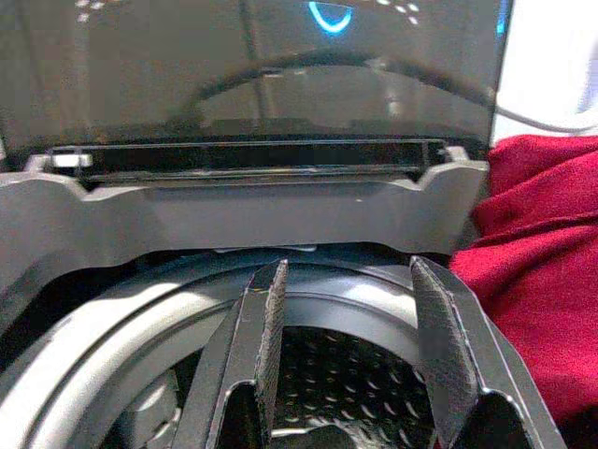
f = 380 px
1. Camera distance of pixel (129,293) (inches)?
~14.1 in
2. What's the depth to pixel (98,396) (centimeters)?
~32.0 cm
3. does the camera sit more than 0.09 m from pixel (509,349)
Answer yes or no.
no
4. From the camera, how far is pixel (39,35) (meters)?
~0.285 m
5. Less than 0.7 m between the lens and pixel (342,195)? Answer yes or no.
yes
